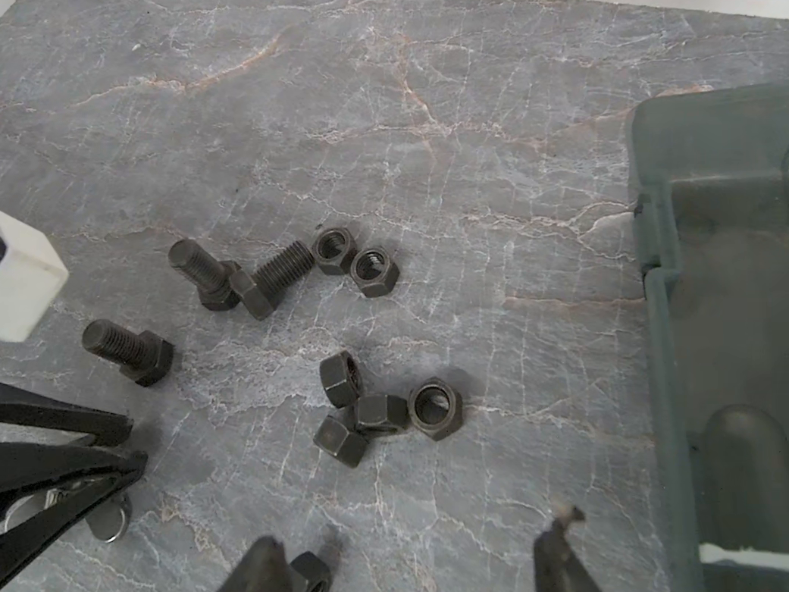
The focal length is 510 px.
- If a robot misplaced the black hex nut near x=380, y=413 onto the black bolt near x=209, y=270's location, which direction in the image fixes it, left or right?
- Right.
- To slide the black bolt near x=209, y=270 toward the centre of the photo, which side of it should you push on, left or right?
- Left.
